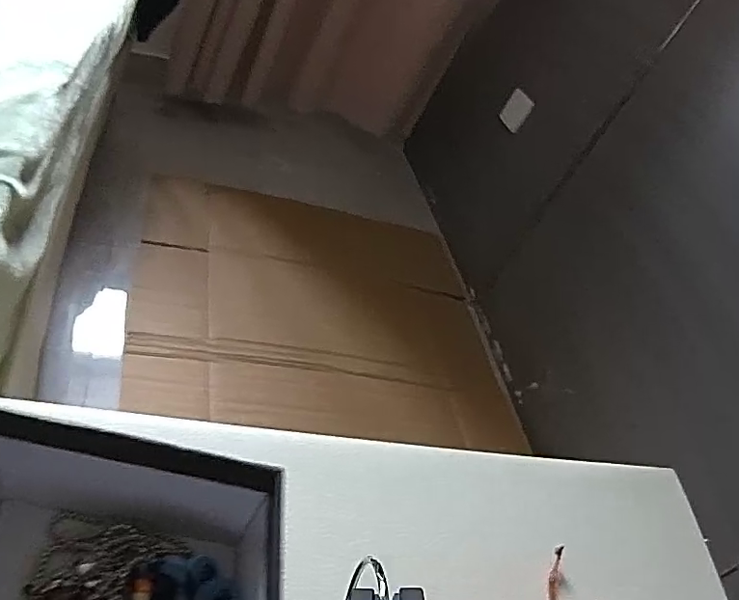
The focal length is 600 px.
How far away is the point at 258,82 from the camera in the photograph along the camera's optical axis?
1422mm

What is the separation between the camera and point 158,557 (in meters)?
0.183

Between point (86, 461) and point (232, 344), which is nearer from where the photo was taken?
point (86, 461)

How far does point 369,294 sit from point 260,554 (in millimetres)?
984

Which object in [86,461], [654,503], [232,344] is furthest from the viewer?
[232,344]

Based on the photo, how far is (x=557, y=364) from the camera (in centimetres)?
100.4

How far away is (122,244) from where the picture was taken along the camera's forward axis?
99.1 centimetres

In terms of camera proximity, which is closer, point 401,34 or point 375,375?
point 375,375

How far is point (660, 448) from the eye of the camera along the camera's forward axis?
0.760 meters

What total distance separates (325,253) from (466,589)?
98.9 cm

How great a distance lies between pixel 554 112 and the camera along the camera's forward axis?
1141 millimetres

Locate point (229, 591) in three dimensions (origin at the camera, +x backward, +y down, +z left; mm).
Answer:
(-186, 100, 51)

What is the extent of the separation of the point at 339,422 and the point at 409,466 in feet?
2.002

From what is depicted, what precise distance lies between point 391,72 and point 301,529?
1.441 meters

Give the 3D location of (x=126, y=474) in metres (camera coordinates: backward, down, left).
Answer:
(-0.178, 0.054, 0.081)

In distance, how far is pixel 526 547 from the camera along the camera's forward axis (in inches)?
10.90

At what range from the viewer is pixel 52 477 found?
6.92 inches

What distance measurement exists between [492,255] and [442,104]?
1.813 feet

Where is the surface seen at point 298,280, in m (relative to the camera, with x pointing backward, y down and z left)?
(-1.098, -0.039, 0.130)

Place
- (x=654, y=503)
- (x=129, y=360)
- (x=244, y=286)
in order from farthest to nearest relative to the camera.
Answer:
(x=244, y=286), (x=129, y=360), (x=654, y=503)

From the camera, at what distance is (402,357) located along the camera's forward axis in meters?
1.051

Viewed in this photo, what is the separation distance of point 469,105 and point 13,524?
1.442 metres

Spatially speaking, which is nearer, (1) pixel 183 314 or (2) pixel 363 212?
(1) pixel 183 314
